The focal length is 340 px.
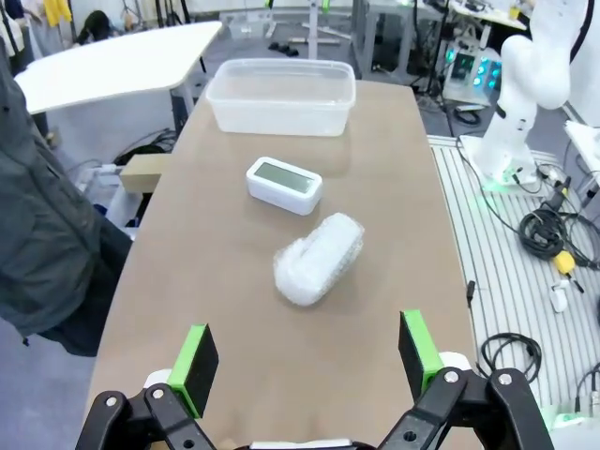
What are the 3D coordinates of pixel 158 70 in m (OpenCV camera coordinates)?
(-0.483, -0.538, 0.991)

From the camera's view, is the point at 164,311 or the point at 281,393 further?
the point at 164,311

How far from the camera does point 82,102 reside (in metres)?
0.93

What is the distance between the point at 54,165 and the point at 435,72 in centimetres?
269.8

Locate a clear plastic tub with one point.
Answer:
[278, 113]

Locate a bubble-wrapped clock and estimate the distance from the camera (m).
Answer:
[319,258], 0.478 m

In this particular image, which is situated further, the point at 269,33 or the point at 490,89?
the point at 269,33

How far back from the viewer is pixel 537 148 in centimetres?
210.6

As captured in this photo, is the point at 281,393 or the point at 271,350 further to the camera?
the point at 271,350

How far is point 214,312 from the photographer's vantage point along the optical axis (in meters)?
0.51

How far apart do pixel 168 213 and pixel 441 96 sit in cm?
235.1

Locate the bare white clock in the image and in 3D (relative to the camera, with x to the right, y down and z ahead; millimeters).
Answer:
(284,184), at (-32, -83, 608)

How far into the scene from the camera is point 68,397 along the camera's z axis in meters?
1.16

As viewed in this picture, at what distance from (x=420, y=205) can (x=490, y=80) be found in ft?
8.51

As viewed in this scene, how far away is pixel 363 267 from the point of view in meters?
0.56

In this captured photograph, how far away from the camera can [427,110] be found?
2344 mm

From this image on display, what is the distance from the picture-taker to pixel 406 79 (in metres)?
2.58

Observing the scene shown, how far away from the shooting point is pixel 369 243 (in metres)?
0.59

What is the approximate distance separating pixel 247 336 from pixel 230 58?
3.15m

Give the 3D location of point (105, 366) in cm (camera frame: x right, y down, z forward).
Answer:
(-30.9, 21.3, 44.4)
